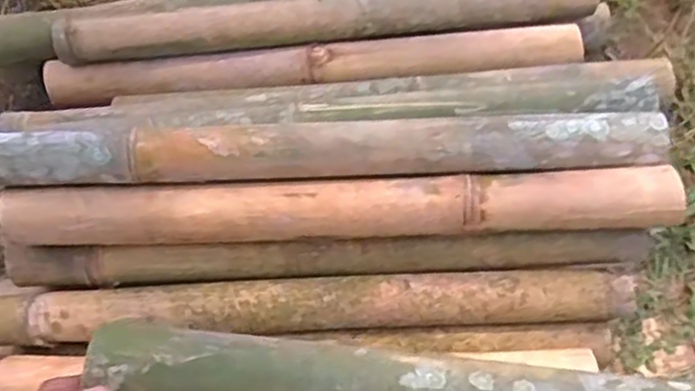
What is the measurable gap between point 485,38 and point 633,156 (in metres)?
0.280

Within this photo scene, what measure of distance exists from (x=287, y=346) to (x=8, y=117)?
1.818 feet

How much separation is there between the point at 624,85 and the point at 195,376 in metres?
0.543

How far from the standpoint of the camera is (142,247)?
0.774 m

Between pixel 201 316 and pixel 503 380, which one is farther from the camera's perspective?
pixel 201 316

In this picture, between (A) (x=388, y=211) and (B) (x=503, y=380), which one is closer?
(B) (x=503, y=380)

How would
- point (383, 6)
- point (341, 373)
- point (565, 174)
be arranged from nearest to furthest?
point (341, 373) → point (565, 174) → point (383, 6)

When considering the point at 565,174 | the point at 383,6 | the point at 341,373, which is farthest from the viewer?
the point at 383,6

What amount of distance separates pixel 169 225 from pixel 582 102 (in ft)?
1.473

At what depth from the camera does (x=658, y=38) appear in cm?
103.1

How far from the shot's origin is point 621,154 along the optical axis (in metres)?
0.715

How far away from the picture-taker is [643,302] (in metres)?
0.900

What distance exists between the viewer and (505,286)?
2.453ft

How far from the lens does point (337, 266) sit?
0.770 metres

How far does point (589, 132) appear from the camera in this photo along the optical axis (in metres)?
0.710

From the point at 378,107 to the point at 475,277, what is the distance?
21.0 cm

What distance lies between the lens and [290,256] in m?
0.772

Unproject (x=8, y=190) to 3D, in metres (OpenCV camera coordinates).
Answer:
(-0.347, -0.005, 0.726)

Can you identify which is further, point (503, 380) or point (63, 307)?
point (63, 307)

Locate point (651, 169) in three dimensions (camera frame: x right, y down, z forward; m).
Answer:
(0.297, -0.026, 0.697)

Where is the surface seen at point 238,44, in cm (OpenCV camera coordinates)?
(-13.7, -19.0, 89.5)

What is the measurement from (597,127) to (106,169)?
1.619 feet

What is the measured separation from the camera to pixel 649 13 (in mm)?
1045
